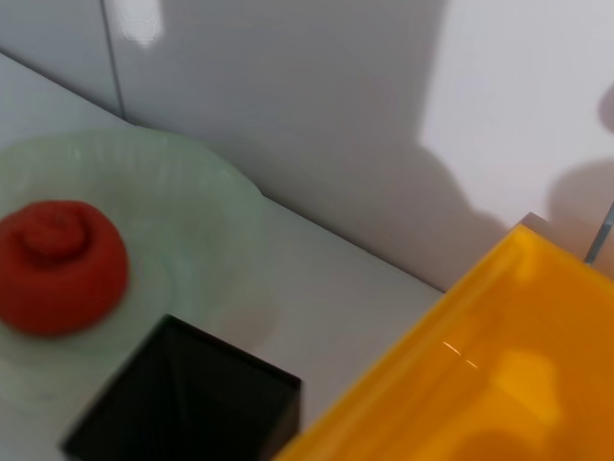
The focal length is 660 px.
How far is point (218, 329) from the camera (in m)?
0.429
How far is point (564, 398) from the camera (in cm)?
39.1
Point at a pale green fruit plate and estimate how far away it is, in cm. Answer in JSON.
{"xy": [186, 199], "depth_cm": 48.0}
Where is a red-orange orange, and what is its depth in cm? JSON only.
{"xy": [53, 266], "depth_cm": 40.0}
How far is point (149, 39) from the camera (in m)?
0.506
